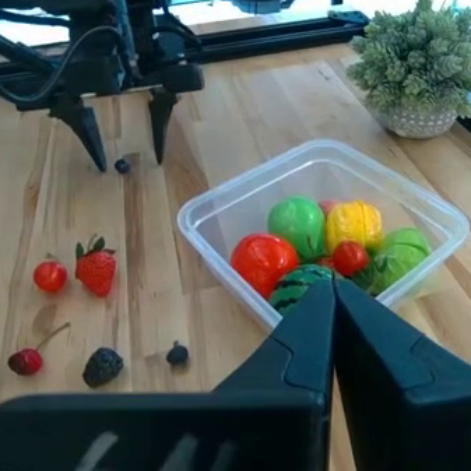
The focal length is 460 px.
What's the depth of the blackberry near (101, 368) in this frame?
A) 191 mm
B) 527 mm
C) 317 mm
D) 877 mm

C) 317 mm

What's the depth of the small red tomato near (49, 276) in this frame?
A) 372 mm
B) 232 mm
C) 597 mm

A) 372 mm

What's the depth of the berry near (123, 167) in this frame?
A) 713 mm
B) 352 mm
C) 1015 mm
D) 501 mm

D) 501 mm

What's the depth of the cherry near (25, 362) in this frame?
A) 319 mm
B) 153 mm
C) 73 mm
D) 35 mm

A) 319 mm

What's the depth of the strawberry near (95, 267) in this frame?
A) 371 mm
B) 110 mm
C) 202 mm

A) 371 mm

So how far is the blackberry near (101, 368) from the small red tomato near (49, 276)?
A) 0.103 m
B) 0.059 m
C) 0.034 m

A) 0.103 m

